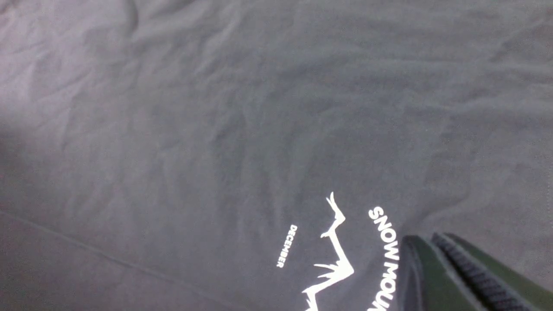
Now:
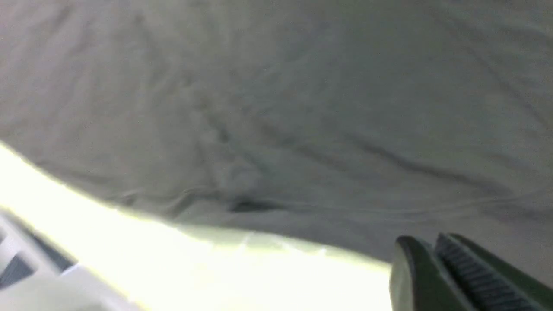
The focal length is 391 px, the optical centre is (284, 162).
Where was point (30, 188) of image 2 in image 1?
out of view
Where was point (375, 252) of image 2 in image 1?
out of view
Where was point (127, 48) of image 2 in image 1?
[53, 171]
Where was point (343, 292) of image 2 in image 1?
out of view
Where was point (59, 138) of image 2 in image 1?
out of view
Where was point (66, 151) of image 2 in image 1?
out of view
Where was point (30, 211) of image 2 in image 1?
out of view
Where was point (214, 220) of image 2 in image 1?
out of view
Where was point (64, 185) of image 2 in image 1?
out of view
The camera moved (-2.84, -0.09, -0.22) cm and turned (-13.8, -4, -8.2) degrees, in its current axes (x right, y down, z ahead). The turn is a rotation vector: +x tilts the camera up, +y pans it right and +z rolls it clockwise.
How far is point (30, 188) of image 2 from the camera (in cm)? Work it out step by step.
Match in image 1: out of view, so can't triangulate
Depth ≈ 31.5 cm
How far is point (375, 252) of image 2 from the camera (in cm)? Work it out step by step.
Match in image 1: out of view, so can't triangulate
Depth ≈ 25.6 cm
